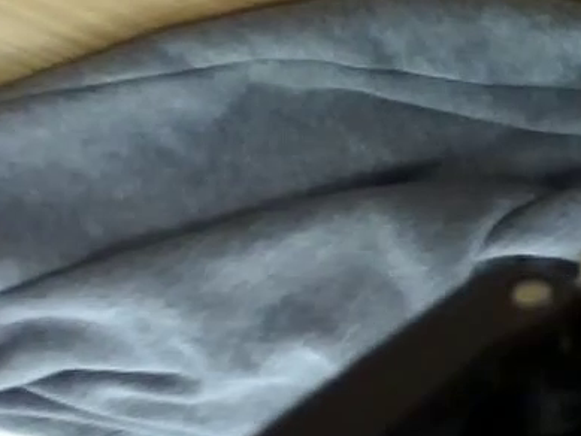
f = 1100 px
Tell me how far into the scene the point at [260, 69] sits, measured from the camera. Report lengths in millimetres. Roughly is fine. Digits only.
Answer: 433
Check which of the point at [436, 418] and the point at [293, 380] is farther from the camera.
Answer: point at [293, 380]
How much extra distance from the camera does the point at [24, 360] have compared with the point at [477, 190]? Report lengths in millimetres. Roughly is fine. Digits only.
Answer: 81
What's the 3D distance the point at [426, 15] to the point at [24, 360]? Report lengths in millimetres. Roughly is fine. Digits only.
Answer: 229
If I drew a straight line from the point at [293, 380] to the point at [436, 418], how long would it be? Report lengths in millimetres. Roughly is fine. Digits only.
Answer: 391
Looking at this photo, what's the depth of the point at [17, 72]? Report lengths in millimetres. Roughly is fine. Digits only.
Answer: 450
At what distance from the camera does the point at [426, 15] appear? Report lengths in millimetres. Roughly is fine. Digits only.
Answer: 403
